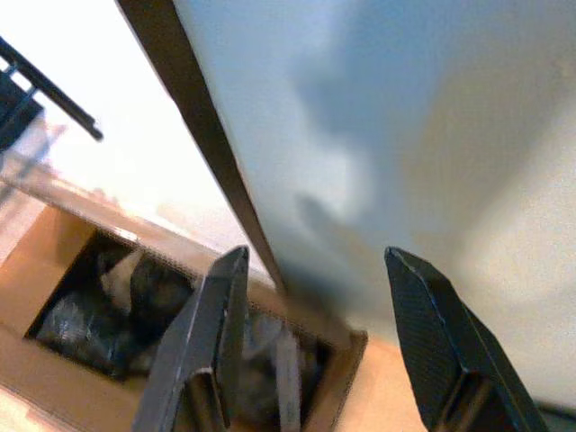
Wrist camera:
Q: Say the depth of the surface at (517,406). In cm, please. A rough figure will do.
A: 6 cm.
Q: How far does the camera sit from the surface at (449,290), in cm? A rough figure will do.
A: Looks like 8 cm.
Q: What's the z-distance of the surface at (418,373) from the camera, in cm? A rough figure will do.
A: It's about 9 cm away.
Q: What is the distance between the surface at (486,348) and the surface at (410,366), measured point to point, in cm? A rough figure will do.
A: About 3 cm apart.
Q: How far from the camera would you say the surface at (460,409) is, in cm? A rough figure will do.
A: Estimated at 7 cm.
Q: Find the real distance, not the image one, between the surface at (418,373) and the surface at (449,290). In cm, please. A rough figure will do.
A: roughly 2 cm
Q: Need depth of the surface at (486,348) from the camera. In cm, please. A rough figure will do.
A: Maybe 7 cm.
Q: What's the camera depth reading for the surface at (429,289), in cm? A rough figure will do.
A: Close to 8 cm.
